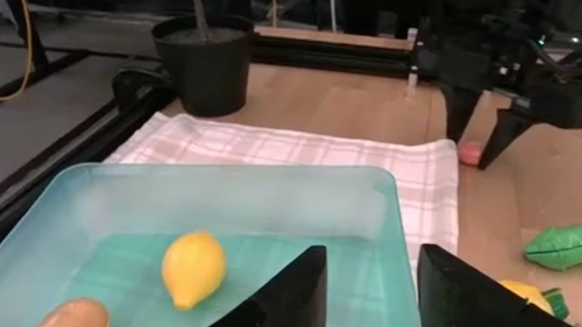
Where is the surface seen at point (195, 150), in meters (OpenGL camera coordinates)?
(-0.101, 0.013, -0.490)

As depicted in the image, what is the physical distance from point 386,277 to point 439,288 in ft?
0.842

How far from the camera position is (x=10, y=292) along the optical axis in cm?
29.1

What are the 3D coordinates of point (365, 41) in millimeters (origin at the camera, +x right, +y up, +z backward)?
(132, 211, -771)

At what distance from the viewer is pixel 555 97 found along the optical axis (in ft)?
1.208

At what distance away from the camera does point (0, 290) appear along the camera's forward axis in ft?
0.926

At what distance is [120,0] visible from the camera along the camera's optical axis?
3.602m

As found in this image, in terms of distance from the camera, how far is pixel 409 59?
2.170 ft

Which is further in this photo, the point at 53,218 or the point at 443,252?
the point at 53,218

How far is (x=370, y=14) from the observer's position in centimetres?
94.1

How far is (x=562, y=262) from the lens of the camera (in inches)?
12.76

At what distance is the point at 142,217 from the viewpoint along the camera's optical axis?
1.247 ft

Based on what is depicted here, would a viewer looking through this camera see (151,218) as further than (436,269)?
Yes

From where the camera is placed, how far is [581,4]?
1.076 ft

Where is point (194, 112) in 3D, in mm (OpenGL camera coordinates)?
(-118, 62, -564)

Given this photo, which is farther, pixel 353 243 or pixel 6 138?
pixel 6 138

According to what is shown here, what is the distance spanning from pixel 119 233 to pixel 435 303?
1.144 ft

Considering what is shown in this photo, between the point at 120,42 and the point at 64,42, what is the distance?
359 millimetres

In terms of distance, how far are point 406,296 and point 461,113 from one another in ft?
0.892

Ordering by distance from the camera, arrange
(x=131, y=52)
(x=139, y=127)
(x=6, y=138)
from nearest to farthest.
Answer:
(x=139, y=127), (x=6, y=138), (x=131, y=52)

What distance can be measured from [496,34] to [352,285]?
0.255 m

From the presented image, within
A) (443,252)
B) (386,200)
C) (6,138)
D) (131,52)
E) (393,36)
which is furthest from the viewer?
(131,52)

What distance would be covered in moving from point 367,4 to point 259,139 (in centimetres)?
55.5
